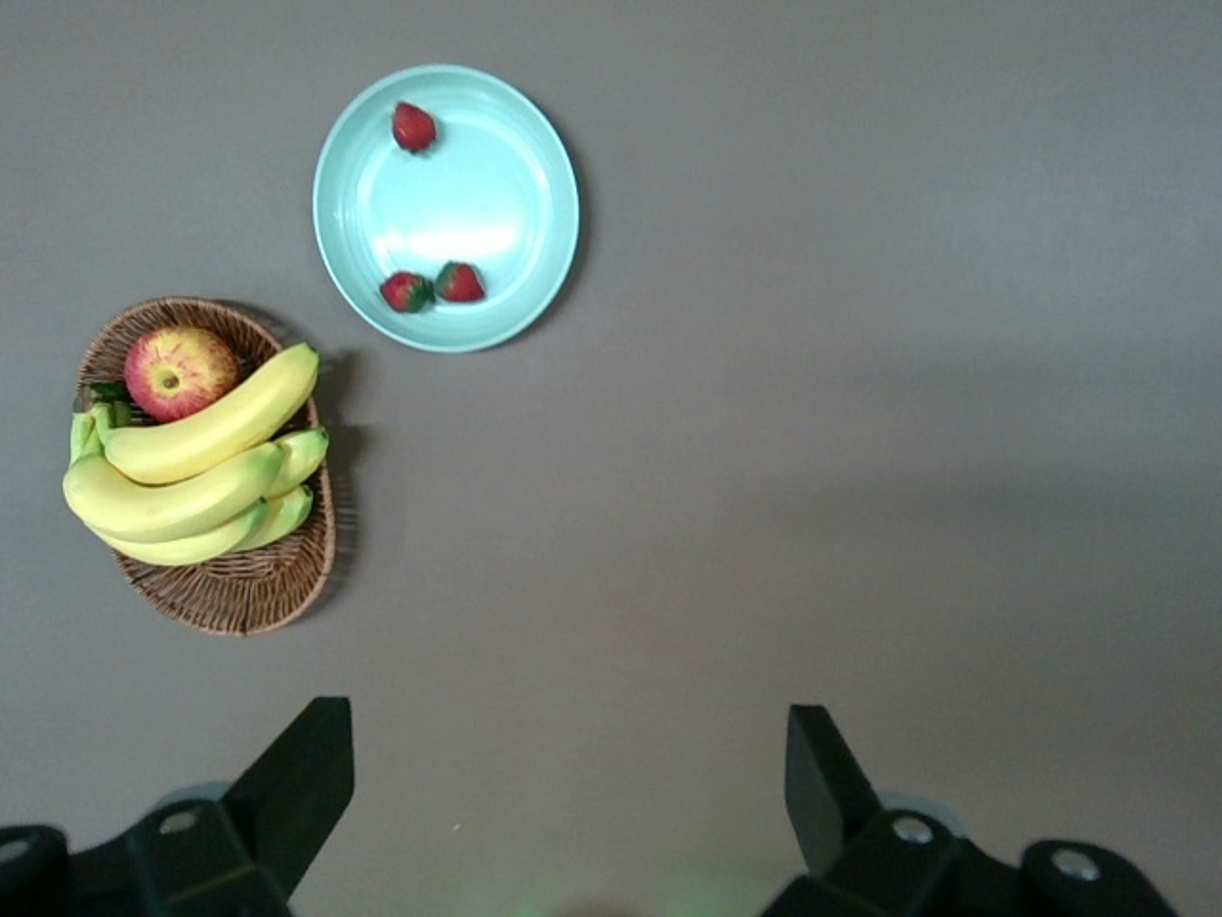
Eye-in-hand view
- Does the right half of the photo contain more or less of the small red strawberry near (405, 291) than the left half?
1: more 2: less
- 2
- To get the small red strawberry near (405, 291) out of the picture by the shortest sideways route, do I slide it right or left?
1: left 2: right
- 1
